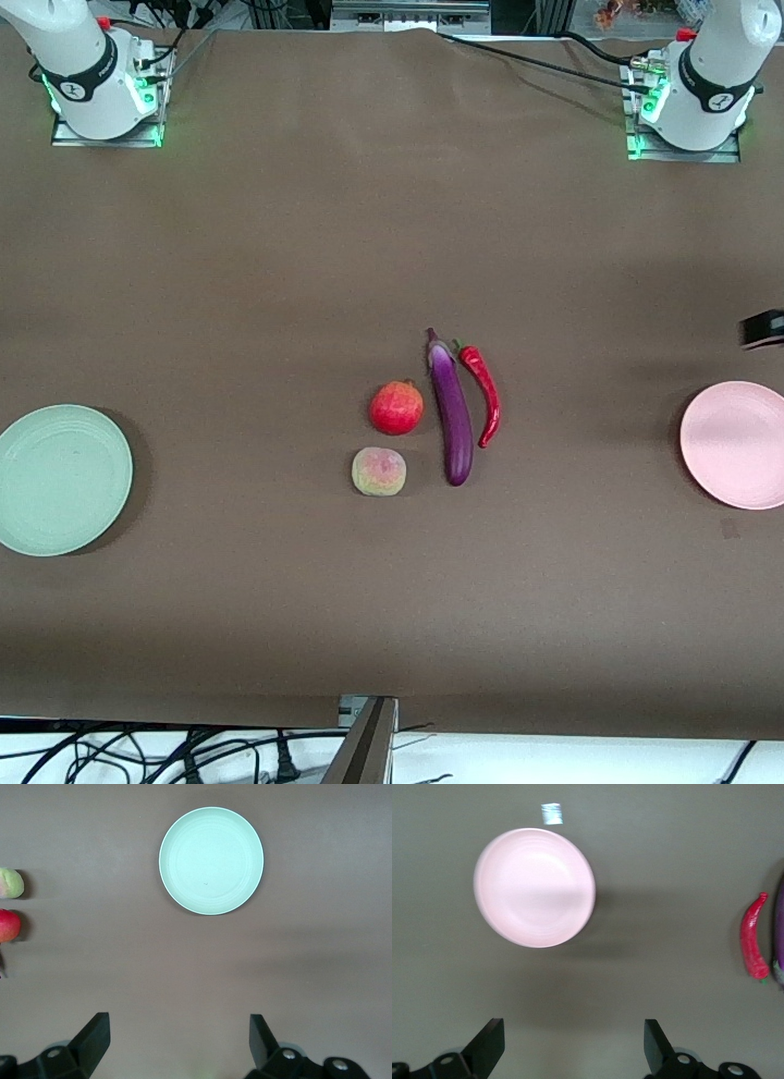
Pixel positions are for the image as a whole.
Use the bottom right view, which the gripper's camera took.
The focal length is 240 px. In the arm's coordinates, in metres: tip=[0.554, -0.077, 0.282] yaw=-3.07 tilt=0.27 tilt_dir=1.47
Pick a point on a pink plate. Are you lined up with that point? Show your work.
Pink plate: at (534, 887)
Spot straight below the gripper: (591, 913)
Offset right in the image ≈ -0.101 m
Offset up in the image ≈ 0.047 m
Image right, in the arm's axes = (cos(yaw), sin(yaw)) = (cos(-3.07), sin(-3.07)) = (-0.997, -0.072)
Image up, in the arm's axes = (-sin(yaw), cos(yaw)) = (0.072, -0.997)
Move = offset right * image right + offset up * image up = -0.101 * (-0.997, -0.072) + 0.047 * (0.072, -0.997) = (0.104, -0.040) m
New position = tip + move = (0.554, -0.077) + (0.104, -0.040) = (0.658, -0.117) m
Length of the move = sqrt(0.104^2 + (-0.040)^2) = 0.111 m
Lined up (within 0.02 m)? 0.111 >= 0.02, so no
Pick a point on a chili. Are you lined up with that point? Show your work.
Chili: at (753, 945)
Spot straight below the gripper: (591, 913)
Offset right in the image ≈ 0.294 m
Offset up in the image ≈ -0.058 m
Image right, in the arm's axes = (cos(yaw), sin(yaw)) = (cos(-3.07), sin(-3.07)) = (-0.997, -0.072)
Image up, in the arm's axes = (-sin(yaw), cos(yaw)) = (0.072, -0.997)
Move = offset right * image right + offset up * image up = 0.294 * (-0.997, -0.072) + (-0.058) * (0.072, -0.997) = (-0.297, 0.037) m
New position = tip + move = (0.554, -0.077) + (-0.297, 0.037) = (0.257, -0.040) m
Length of the move = sqrt((-0.297)^2 + 0.037^2) = 0.299 m
Lined up (within 0.02 m)? 0.299 >= 0.02, so no
